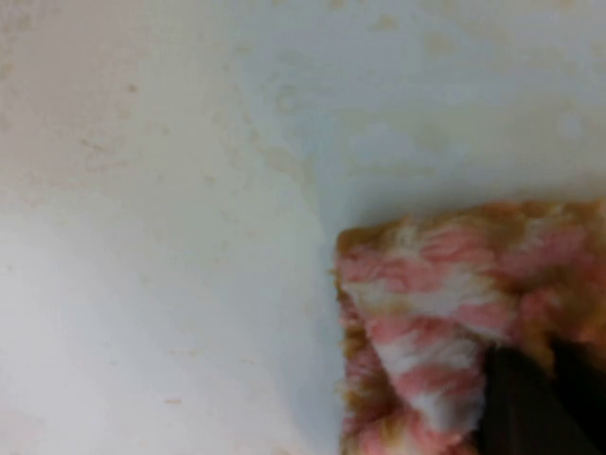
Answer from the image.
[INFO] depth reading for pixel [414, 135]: 12.0 cm.
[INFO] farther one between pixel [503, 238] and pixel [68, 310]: Pixel [68, 310].
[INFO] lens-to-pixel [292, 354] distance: 13.4 cm.
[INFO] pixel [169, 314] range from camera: 13.7 cm.
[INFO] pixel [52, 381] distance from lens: 14.7 cm.
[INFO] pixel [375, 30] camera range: 11.7 cm.
